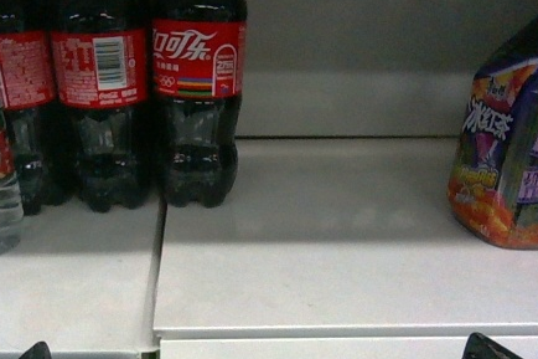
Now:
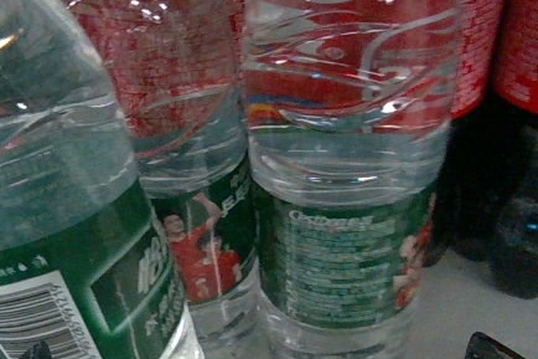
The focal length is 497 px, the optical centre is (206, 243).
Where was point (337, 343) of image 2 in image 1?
out of view
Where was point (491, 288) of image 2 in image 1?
[89, 210]
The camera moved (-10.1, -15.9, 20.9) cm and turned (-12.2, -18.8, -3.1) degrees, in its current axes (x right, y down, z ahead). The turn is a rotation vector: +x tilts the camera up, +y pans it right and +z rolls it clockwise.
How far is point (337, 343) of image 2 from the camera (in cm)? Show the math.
Match in image 1: out of view, so can't triangulate
Estimated depth ≈ 19.0 cm
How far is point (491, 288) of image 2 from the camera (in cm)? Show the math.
Match in image 1: (89, 210)
Lens distortion: small
Corrected for the turn = (89, 210) rotated by (12.2, 18.8, 3.1) degrees = (259, 100)
Parallax in x = 259 - 491 = -232 px
Pixels from centre = 259 - 206 = 53 px
Depth = (focal length * move right - pixels from centre * move ahead) / parallax = (497 * (-10.1) - 53 * 20.9) / (-232) = (-5019.7 - 1107.7) / (-232) = -6127.4 / (-232) = 26.4 cm
